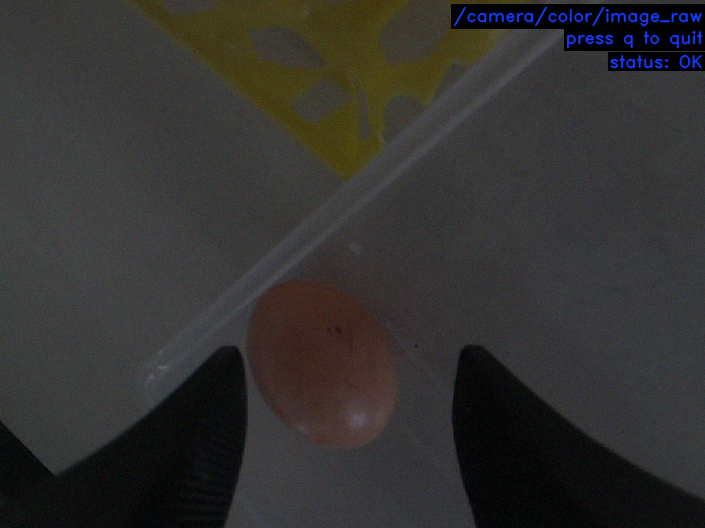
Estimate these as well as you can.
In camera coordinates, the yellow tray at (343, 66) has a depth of 0.171 m.
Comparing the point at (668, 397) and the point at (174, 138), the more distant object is the point at (174, 138).
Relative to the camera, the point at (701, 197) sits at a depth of 0.151 m.
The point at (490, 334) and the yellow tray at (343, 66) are 0.102 m apart.
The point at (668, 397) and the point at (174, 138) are 0.190 m apart.
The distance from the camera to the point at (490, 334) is 0.187 m.
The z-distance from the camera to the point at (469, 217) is 0.175 m.
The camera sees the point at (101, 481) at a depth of 0.069 m.
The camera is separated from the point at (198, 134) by 0.198 m.
